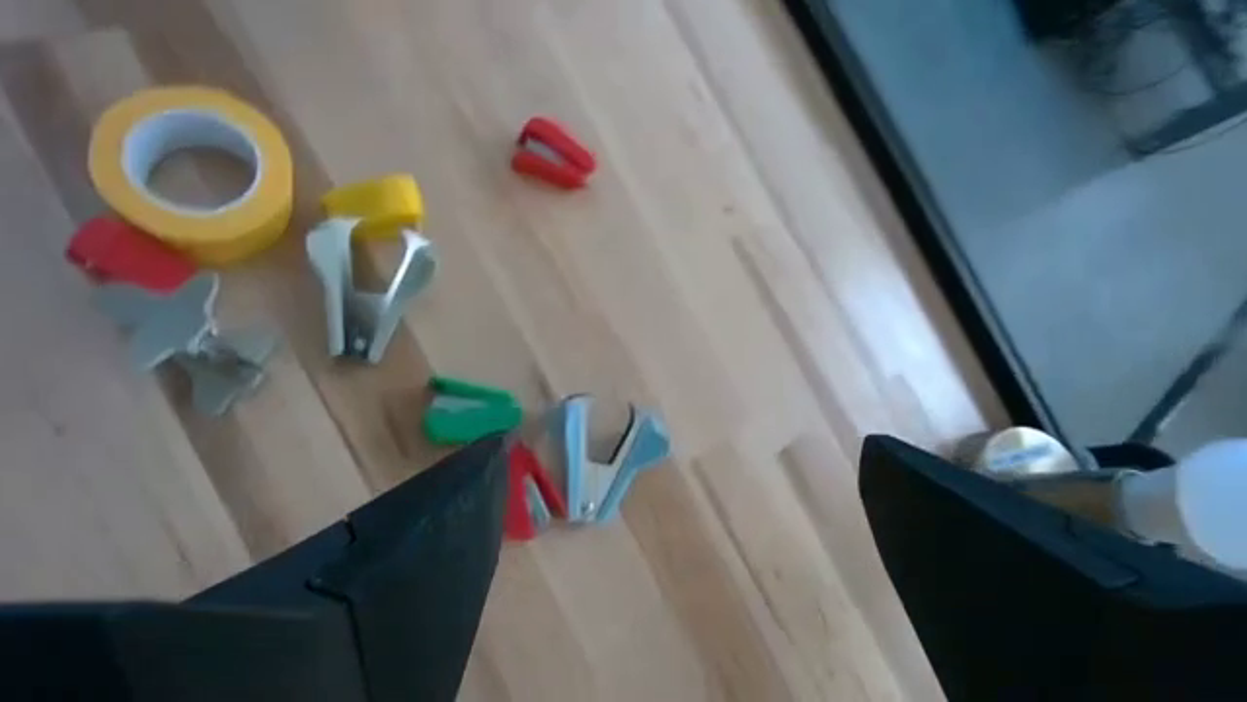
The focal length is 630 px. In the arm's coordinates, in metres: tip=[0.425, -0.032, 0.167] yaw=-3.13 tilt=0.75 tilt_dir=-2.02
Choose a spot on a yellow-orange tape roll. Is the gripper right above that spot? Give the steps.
Yellow-orange tape roll: at (191, 170)
Spot straight below the gripper: (498, 506)
Gap right in the image ≈ -0.133 m
Gap up in the image ≈ 0.124 m
Image right, in the arm's axes = (cos(yaw), sin(yaw)) = (cos(-3.13), sin(-3.13)) = (-1.000, -0.012)
Image up, in the arm's axes = (-sin(yaw), cos(yaw)) = (0.012, -1.000)
Move = gap right × image right + gap up × image up = -0.133 × (-1.000, -0.012) + 0.124 × (0.012, -1.000) = (0.134, -0.122) m
New position = tip + move = (0.425, -0.032) + (0.134, -0.122) = (0.559, -0.154) m
Distance to move = √(0.134² + (-0.122)²) = 0.181 m
Lined up (within 0.02 m)? 0.181 ≥ 0.02, so no
